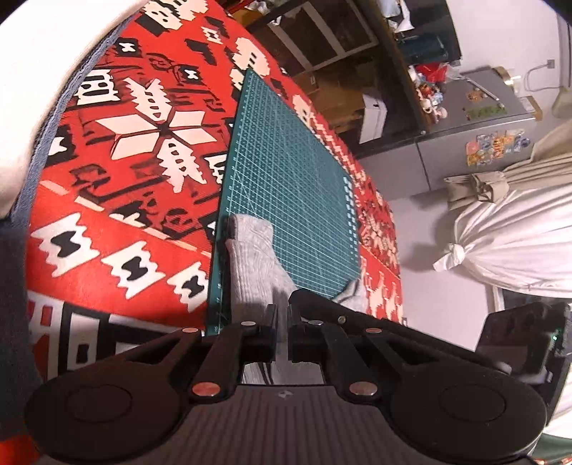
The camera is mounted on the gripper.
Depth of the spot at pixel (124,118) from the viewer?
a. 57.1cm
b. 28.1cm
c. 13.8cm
c.
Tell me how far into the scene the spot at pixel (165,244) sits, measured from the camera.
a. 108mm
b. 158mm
b.
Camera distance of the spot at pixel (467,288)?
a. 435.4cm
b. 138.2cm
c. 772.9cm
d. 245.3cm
b.
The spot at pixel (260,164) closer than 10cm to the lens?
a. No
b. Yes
a.
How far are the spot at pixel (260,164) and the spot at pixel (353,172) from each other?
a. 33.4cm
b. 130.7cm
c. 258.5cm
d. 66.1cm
a.
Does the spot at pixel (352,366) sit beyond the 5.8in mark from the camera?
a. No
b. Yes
a.
